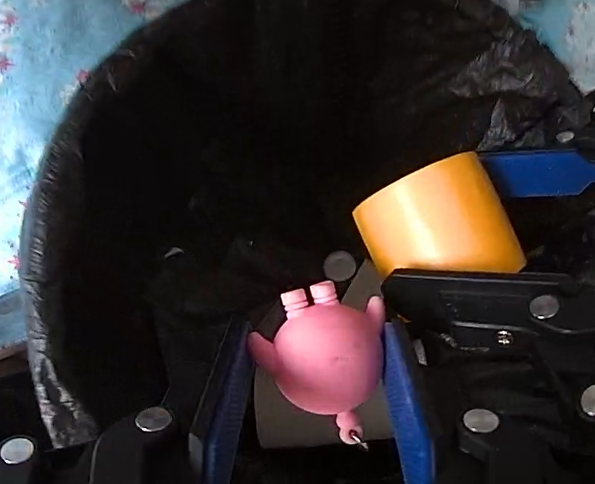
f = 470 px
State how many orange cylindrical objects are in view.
There is one orange cylindrical object.
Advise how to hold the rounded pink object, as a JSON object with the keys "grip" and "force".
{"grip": "one finger on each side of the round body", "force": "gentle but firm"}
What's the camera's distance to the spot located at (434, 224)?
5.0 inches
Distance, the spot located at (434, 224) to the little pink pig toy located at (323, 358)?
2.0 inches
How far is the little pink pig toy located at (323, 358) from me, looking through this camera?
4.2 inches
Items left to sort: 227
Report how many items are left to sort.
There are 227 items left to sort.
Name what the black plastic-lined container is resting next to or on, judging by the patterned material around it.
light blue floral fabric
